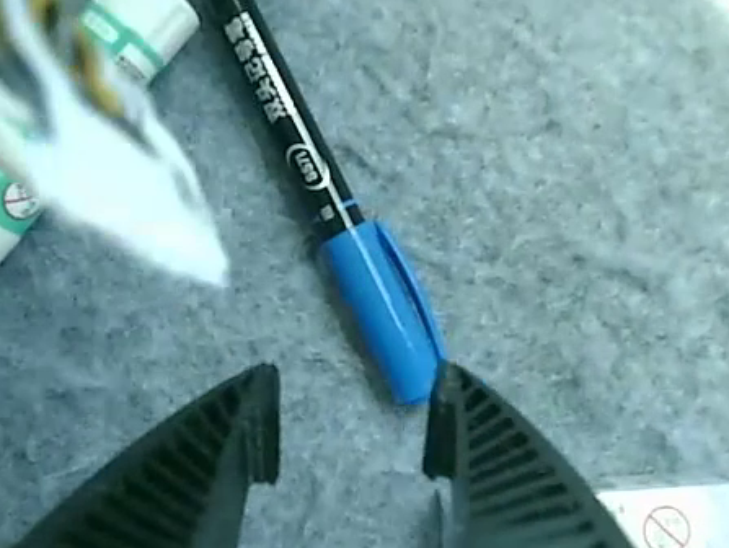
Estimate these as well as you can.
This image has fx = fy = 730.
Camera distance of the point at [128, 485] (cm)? Maybe 9.6 centimetres.
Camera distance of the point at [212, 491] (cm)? Maybe 9.8 centimetres.
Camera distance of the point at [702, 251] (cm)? Maybe 17.4 centimetres.
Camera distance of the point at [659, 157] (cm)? Maybe 17.4 centimetres.
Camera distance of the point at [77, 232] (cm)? Maybe 16.2 centimetres.
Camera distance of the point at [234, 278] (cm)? Maybe 16.3 centimetres.
